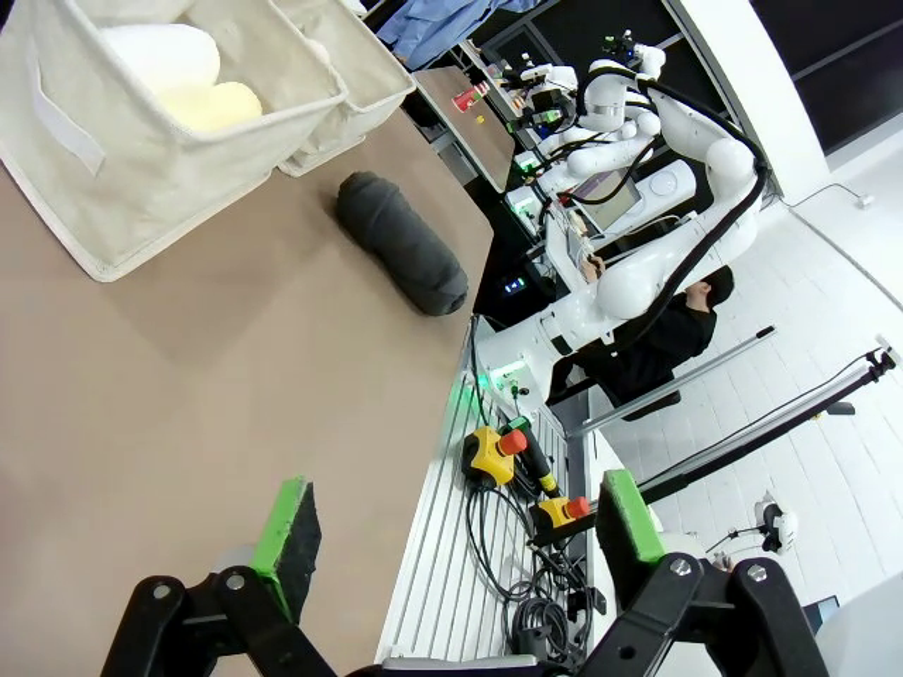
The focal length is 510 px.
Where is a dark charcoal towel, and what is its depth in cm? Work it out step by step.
Position in the image: (377, 217)
Endpoints: (346, 181), (460, 304)
Apparent size = √((460 - 346)² + (304 - 181)²) = 168 px
True size ≈ 21.0 cm
Depth = focal length × true size / apparent size = 510 × 21.0 / 168 = 63.8 cm
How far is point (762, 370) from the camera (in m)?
2.533
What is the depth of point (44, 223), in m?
0.271
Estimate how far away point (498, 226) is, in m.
2.070
